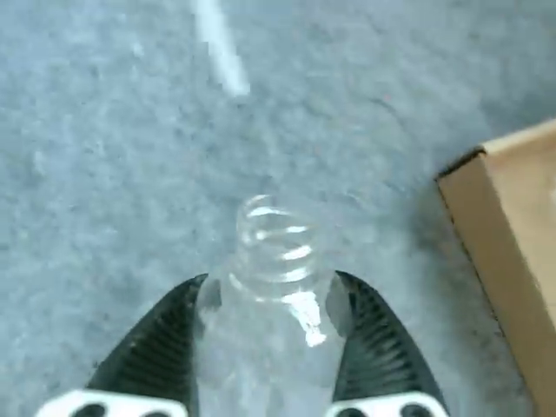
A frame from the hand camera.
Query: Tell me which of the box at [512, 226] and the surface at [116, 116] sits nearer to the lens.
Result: box at [512, 226]
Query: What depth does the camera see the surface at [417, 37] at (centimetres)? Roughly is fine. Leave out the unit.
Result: 24
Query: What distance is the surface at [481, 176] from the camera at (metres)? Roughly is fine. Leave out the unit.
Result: 0.18
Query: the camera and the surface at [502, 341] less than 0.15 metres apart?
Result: No.
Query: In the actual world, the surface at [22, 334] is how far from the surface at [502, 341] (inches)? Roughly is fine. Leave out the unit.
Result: 9
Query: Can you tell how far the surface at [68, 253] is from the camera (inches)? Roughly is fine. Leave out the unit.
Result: 7
